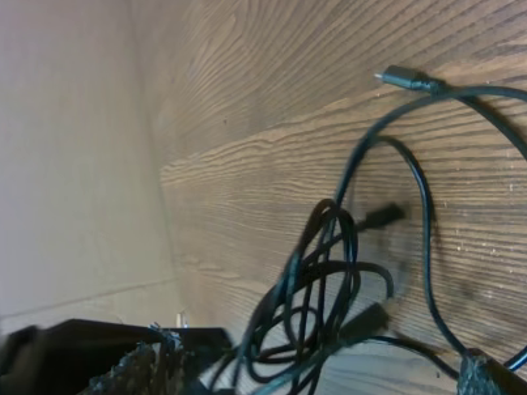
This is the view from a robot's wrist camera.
How far am I from the small plug located at (406, 77), measured at the fingertips, in millimeters?
Answer: 188
